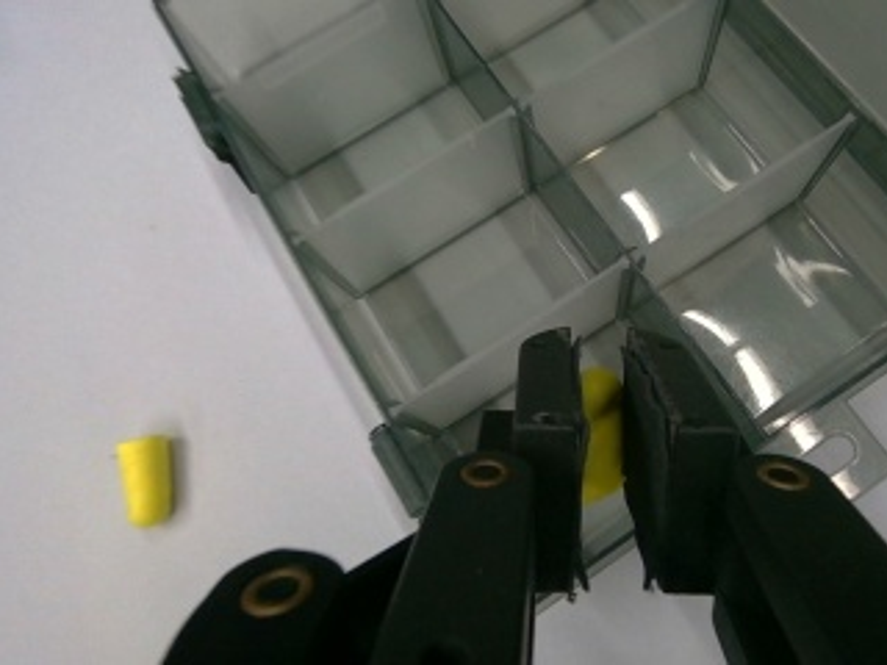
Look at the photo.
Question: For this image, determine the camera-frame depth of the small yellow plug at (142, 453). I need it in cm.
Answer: 16.6 cm

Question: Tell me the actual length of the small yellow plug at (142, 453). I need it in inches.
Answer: 0.9 in

